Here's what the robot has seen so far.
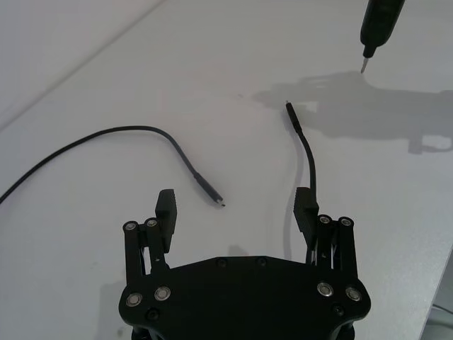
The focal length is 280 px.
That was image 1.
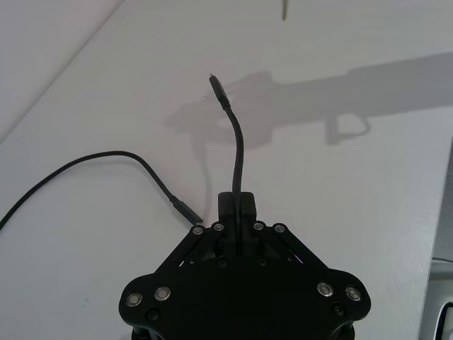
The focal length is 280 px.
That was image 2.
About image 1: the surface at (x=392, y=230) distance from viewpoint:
8.7 inches
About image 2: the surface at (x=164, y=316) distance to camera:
3.5 inches
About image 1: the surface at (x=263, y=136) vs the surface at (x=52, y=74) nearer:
the surface at (x=263, y=136)
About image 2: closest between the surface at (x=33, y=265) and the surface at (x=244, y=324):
the surface at (x=244, y=324)
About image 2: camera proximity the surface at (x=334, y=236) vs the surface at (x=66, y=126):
the surface at (x=334, y=236)
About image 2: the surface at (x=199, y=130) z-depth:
11.8 inches
